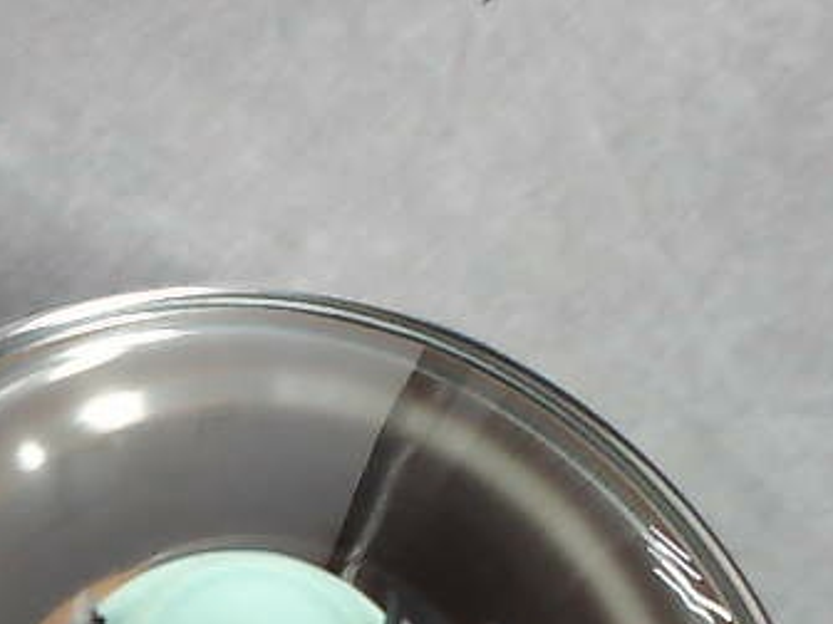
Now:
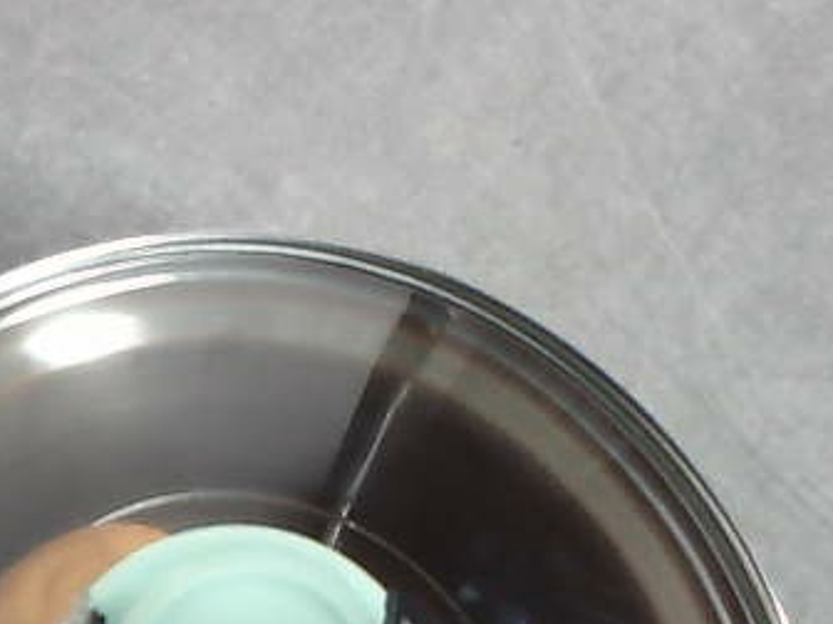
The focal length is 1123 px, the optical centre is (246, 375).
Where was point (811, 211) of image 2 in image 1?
[814, 253]
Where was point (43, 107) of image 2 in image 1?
[88, 177]
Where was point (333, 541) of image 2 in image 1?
[345, 576]
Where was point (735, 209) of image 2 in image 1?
[739, 253]
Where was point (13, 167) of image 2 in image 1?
[62, 232]
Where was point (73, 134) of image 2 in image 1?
[115, 201]
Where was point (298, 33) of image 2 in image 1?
[322, 100]
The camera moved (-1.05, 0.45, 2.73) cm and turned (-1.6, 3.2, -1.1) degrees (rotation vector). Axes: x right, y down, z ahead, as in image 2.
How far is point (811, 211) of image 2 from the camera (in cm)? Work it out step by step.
In image 1: (814, 253)
Lens distortion: small
Without the rotation = (814, 253) rotated by (1.6, -3.2, 1.1) degrees = (741, 235)
Disparity in x = 741 - 811 = -70 px
Pixels from centre = 741 - 246 = 495 px
Depth = (focal length * move right - pixels from centre * move ahead) / disparity = (1123 * (-1.05) - 495 * 2.73) / (-70) = (-1179.15 - 1351.35) / (-70) = -2530.5 / (-70) = 36.1 cm
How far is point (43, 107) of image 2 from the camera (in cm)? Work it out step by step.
In image 1: (88, 177)
Lens distortion: small
Without the rotation = (88, 177) rotated by (1.6, -3.2, 1.1) degrees = (27, 139)
Disparity in y = 139 - 107 = 32 px
Pixels from centre = 139 - 375 = -236 px
Depth = (focal length * move down - pixels from centre * move ahead) / disparity = (1123 * 0.45 - (-236) * 2.73) / 32 = (505.35 - (-644.28)) / 32 = 1149.63 / 32 = 35.9 cm
